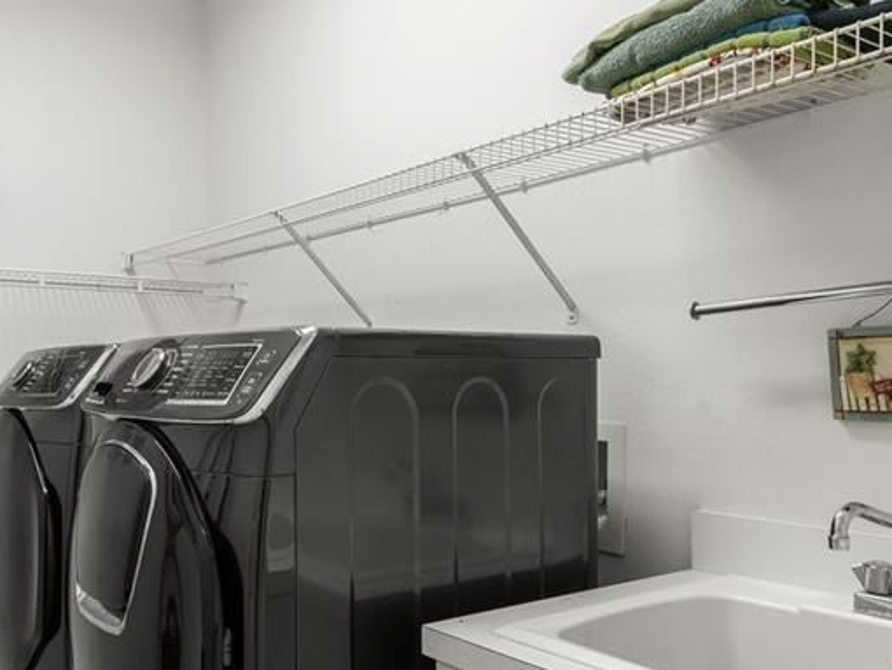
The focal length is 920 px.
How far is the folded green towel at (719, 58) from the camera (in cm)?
121.4
